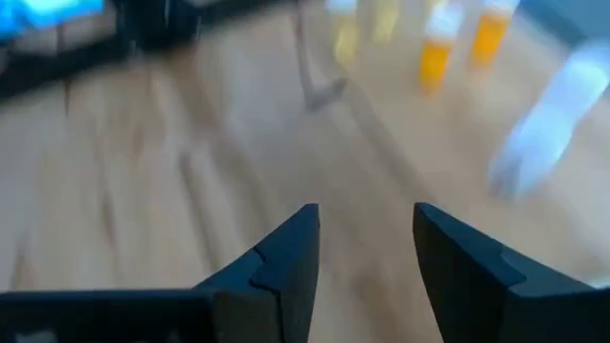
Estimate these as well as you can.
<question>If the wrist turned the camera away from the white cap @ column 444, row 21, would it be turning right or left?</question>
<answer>left</answer>
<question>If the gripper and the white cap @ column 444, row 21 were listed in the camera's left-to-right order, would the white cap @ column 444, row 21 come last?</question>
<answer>yes</answer>
